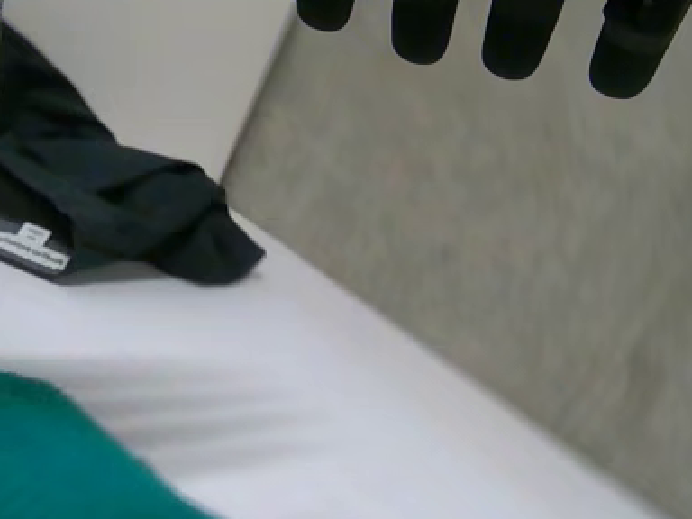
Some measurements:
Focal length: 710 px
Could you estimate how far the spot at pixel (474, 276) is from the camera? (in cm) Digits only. 78.4
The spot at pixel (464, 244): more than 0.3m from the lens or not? Yep
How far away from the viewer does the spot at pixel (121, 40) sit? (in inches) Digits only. 33.0
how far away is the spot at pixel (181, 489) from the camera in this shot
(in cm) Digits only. 34.3
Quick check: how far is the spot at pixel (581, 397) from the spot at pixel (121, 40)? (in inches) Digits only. 25.4
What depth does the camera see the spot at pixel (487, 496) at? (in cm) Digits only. 50.4
